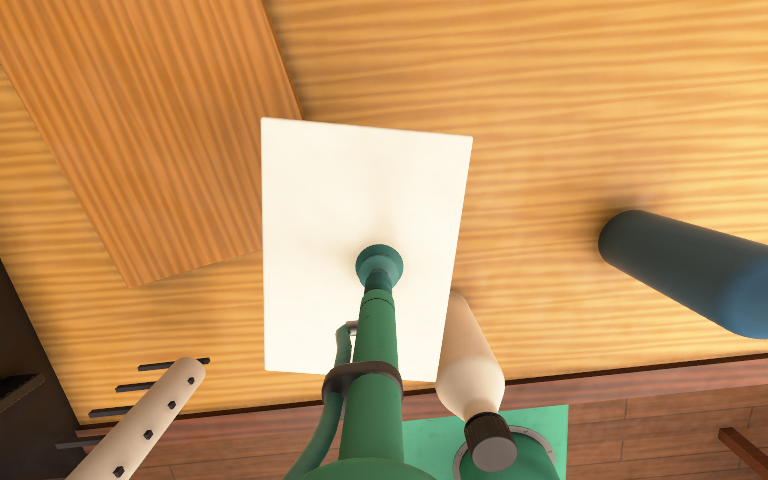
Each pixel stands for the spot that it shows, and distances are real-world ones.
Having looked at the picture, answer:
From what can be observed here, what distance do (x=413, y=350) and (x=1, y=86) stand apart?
19.15 inches

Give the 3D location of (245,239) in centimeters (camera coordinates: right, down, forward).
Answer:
(-15.3, -0.1, 37.5)

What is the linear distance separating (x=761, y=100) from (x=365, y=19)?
416mm

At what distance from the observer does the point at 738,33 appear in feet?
1.094

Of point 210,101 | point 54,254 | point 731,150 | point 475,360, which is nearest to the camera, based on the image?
point 475,360

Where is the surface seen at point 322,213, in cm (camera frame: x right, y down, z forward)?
(-4.0, -1.7, 21.9)

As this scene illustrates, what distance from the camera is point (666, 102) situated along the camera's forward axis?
0.352 m

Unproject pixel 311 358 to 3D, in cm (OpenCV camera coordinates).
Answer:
(-5.4, 8.7, 25.0)

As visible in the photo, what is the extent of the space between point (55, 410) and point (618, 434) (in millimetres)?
2110

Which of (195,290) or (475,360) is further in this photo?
(195,290)

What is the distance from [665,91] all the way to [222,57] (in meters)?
0.445

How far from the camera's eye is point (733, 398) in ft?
5.215

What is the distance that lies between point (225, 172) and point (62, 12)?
0.641 feet

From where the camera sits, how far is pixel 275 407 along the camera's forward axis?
1.493 feet

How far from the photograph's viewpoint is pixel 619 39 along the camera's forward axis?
33.5 cm

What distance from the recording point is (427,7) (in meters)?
0.327

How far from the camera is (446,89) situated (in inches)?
13.69

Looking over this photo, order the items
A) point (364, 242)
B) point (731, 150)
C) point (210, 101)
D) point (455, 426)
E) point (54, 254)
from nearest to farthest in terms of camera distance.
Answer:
point (364, 242) < point (210, 101) < point (731, 150) < point (54, 254) < point (455, 426)

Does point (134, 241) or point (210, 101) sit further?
point (134, 241)

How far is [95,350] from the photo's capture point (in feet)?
1.429

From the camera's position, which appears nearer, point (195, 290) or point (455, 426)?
point (195, 290)

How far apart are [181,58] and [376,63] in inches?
7.34

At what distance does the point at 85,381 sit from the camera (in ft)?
1.473
